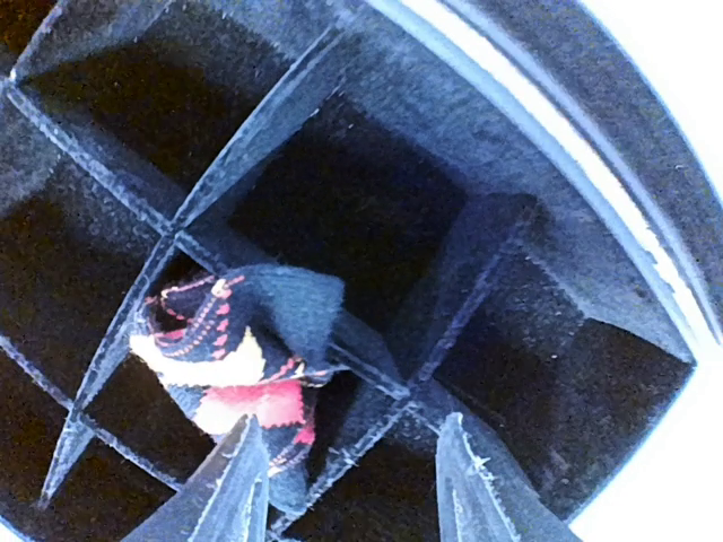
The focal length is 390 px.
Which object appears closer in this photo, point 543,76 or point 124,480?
point 543,76

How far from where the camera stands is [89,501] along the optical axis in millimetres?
141

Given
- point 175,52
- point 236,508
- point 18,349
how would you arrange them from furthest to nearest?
point 175,52, point 18,349, point 236,508

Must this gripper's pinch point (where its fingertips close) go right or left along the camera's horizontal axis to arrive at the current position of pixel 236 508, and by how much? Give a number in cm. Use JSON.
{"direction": "left", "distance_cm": 2.3}

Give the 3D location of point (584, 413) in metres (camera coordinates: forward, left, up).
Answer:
(0.139, -0.102, -0.063)

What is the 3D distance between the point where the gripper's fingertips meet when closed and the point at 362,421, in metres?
0.025

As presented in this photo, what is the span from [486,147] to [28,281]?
0.192 m

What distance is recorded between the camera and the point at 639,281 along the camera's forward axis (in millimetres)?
98

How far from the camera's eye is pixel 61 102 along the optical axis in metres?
0.112

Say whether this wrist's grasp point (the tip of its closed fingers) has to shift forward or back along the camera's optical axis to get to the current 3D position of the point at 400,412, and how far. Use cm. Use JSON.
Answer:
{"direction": "forward", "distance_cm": 2.2}

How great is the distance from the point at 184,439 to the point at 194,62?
154 mm

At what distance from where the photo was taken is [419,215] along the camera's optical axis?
158 mm

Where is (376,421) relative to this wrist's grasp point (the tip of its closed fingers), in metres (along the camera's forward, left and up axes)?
(0.022, -0.008, 0.003)

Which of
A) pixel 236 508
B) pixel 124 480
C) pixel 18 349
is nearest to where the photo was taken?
pixel 236 508

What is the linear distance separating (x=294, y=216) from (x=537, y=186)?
0.093m

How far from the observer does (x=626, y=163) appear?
3.11 inches

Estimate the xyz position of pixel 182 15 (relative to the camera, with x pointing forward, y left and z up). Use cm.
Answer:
(13.4, 7.4, 11.2)

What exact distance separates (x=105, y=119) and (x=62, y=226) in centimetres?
5.3

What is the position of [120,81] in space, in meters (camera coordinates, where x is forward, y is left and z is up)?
(0.137, 0.102, 0.083)

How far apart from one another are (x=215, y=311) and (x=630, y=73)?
0.116 metres

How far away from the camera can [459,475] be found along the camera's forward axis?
0.075 meters

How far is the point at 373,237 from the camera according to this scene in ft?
0.519

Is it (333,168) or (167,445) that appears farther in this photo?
(333,168)

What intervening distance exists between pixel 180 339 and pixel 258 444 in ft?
0.110

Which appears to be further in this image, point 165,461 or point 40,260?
point 40,260

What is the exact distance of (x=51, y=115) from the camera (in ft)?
0.309

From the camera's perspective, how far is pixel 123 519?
147 mm
